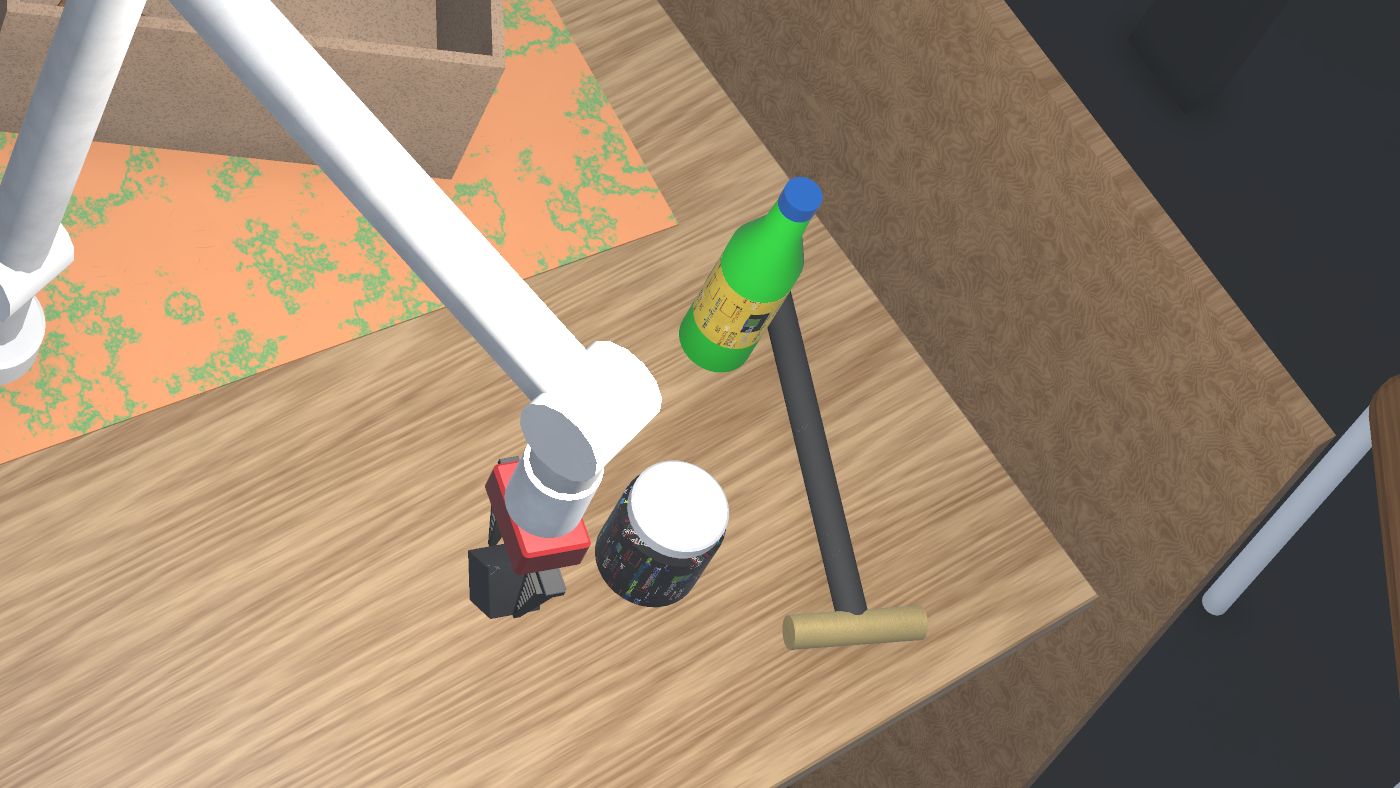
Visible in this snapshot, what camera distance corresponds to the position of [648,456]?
147.12 inches

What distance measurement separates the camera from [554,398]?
3.11m

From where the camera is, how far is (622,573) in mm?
3641

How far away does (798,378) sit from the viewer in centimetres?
378.0

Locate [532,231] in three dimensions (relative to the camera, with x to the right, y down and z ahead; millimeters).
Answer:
(-132, -128, 3799)

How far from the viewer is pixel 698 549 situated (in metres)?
3.60

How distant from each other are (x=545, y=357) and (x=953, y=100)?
36.50 inches

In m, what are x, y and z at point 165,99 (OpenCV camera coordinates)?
(-0.408, -0.225, 3.673)

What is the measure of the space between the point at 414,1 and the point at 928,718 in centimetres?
93.6

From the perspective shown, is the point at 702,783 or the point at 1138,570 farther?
the point at 1138,570

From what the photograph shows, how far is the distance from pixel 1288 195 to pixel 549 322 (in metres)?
2.21

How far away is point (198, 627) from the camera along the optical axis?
3557 mm

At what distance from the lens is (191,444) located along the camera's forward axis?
3627 millimetres

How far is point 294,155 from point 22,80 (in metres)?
0.23

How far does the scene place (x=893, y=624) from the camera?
3700mm

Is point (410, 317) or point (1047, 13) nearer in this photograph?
point (410, 317)

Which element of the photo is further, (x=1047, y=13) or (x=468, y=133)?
(x=1047, y=13)
